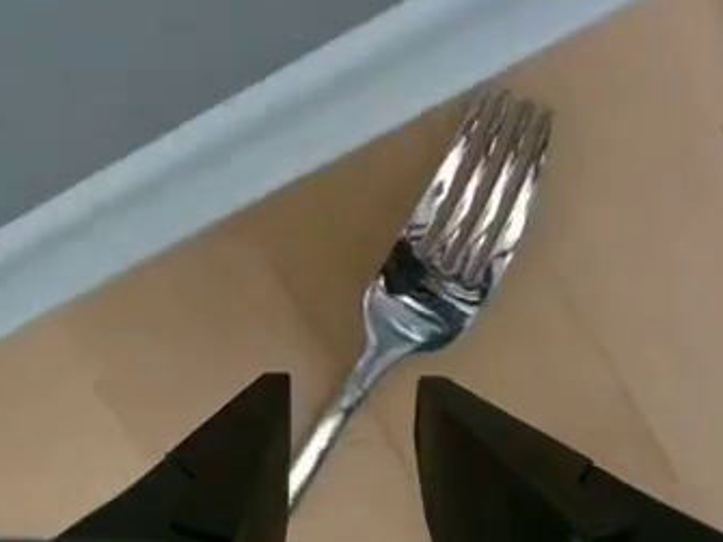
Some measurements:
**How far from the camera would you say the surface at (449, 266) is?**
5.5 inches.

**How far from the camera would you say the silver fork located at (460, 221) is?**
5.5 inches.

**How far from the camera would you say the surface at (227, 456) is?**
3.0 inches.

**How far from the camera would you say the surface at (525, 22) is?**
5.3 inches.

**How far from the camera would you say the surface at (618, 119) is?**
5.6 inches.

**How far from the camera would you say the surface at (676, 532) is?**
2.5 inches.

